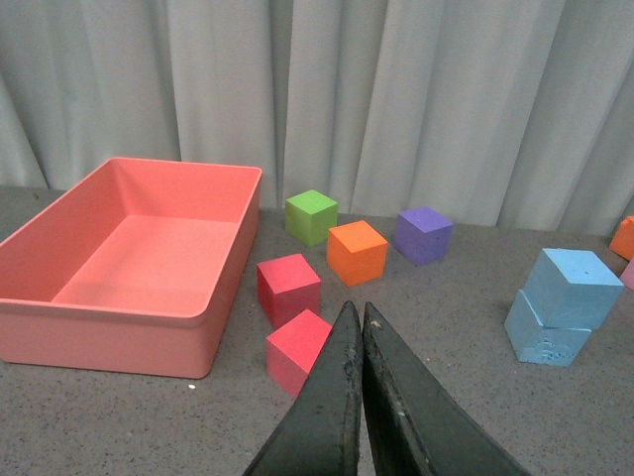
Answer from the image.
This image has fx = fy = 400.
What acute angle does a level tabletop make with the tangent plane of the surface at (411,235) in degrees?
Around 89 degrees.
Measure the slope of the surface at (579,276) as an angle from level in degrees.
Around 3 degrees.
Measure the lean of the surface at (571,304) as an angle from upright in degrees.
Around 1 degree.
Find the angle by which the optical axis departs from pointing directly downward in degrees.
Around 57 degrees.
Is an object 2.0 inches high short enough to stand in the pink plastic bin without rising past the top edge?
Yes.
